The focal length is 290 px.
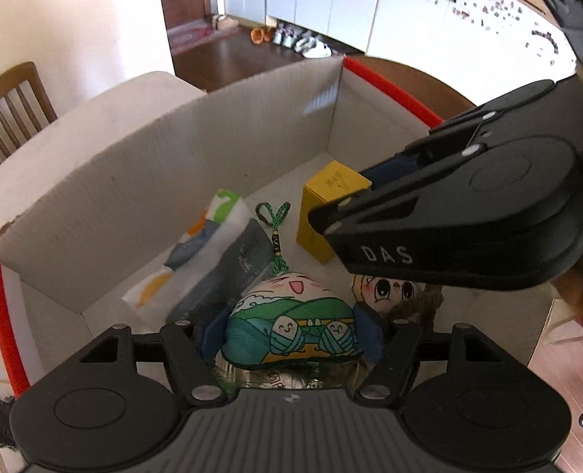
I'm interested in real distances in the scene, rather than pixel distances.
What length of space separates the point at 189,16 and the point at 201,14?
138mm

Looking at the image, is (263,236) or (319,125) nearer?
(263,236)

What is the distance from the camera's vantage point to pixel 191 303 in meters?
0.151

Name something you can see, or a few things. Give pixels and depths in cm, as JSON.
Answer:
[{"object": "dark grey packet", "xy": [233, 272], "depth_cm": 17.3}, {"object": "cardboard box", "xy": [149, 184], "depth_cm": 16.6}, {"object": "plush dumpling charm", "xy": [294, 322], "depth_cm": 13.5}]

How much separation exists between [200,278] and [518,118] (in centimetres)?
17.6

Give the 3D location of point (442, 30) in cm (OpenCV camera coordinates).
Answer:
(82.4, -112.7, 109.8)

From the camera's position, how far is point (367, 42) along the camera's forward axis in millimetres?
1514

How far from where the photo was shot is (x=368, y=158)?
9.39 inches

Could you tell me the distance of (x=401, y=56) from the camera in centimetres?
141.7

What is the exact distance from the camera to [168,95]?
332 millimetres

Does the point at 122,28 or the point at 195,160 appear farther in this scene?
the point at 122,28

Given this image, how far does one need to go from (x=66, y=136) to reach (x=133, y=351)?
0.386 metres

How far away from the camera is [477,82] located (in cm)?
116.9

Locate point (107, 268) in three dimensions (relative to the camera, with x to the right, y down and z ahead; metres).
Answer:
(-0.138, 0.023, 0.183)

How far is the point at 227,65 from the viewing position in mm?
1761

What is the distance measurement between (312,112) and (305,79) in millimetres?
39

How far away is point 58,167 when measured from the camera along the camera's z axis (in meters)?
0.266
